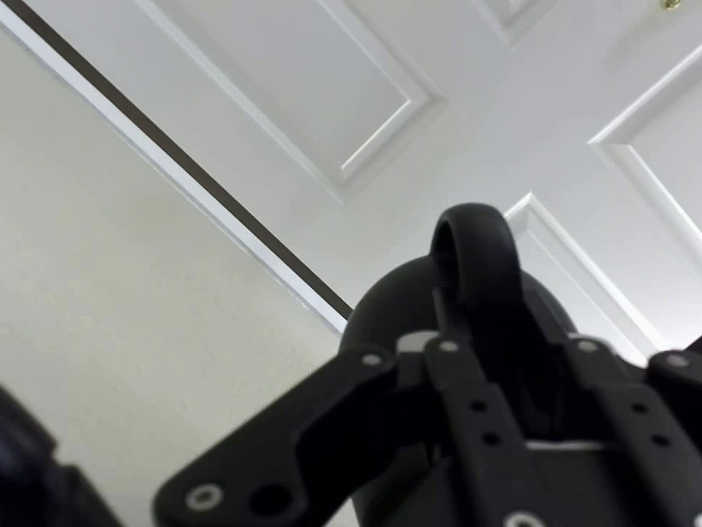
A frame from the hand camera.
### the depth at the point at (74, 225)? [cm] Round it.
~52 cm

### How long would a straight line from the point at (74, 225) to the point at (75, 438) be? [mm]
~237 mm

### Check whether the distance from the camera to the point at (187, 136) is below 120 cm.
yep

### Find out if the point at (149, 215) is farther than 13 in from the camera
yep

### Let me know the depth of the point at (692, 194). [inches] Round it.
~32 in

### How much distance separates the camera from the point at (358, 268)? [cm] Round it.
~87 cm

